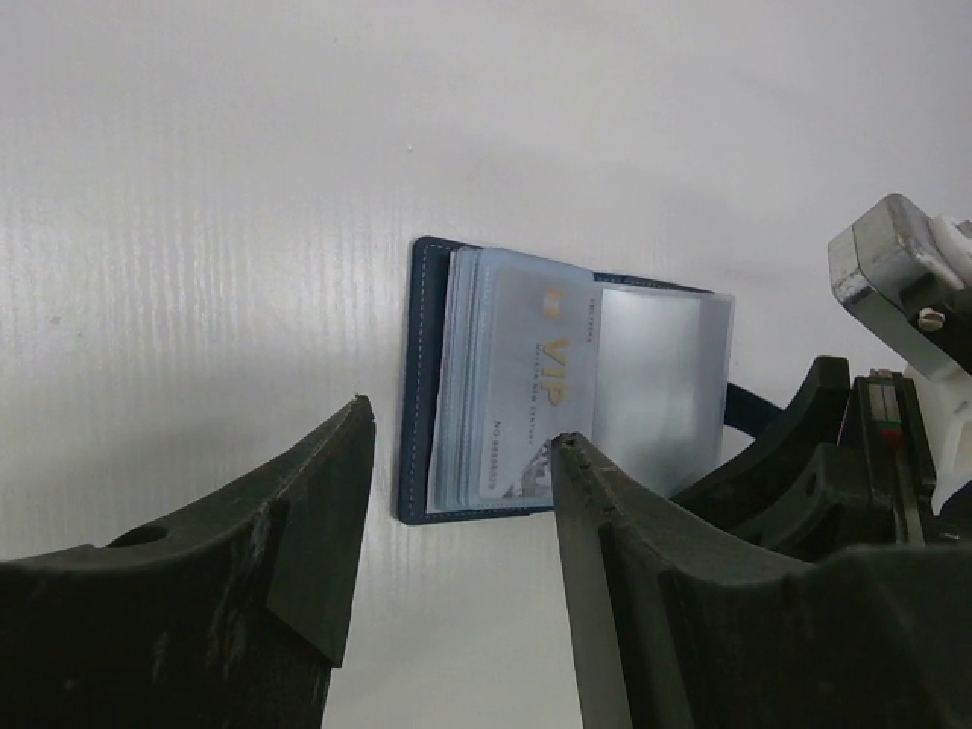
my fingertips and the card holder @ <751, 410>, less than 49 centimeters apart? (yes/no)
Yes
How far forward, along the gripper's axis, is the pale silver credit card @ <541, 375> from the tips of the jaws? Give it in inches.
2.5 inches or so.
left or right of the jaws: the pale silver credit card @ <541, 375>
Right!
